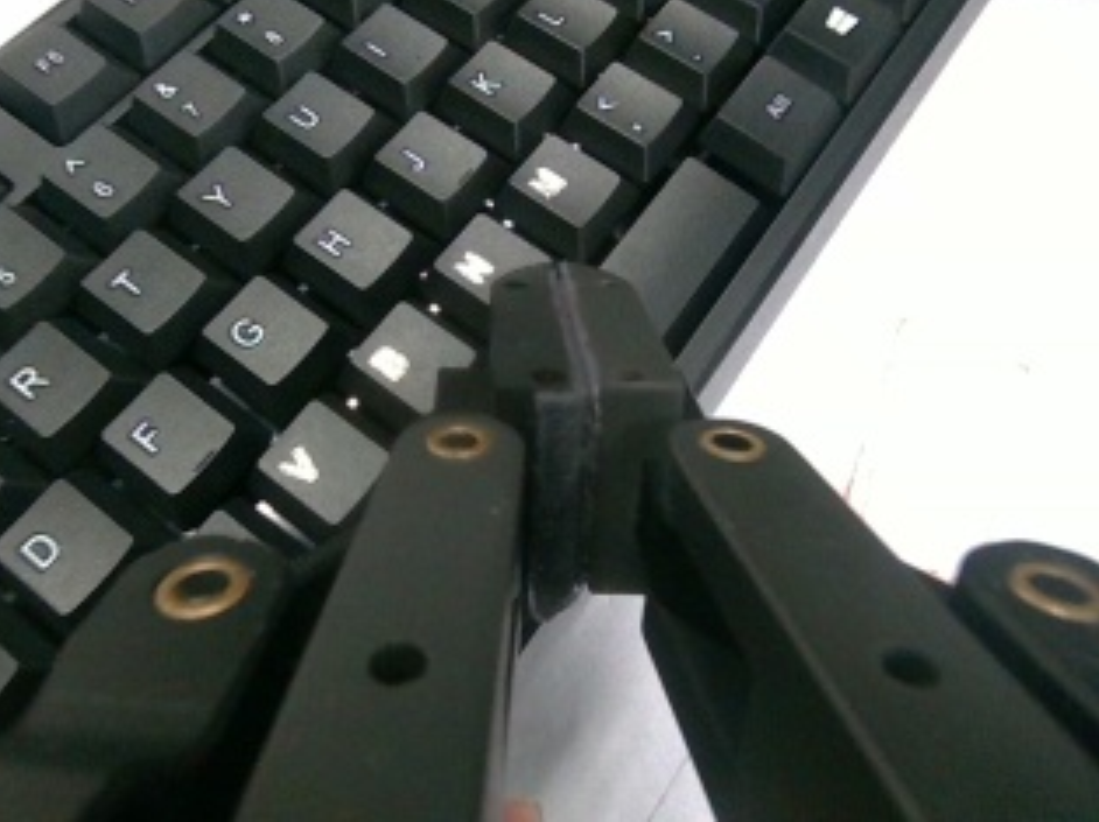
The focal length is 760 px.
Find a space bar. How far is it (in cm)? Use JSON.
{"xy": [677, 253], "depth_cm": 11.4}
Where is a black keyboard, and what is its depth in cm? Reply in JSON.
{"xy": [127, 288], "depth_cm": 10.9}
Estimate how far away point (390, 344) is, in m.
0.11
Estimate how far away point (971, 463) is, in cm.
12.1
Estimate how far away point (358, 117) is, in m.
0.12
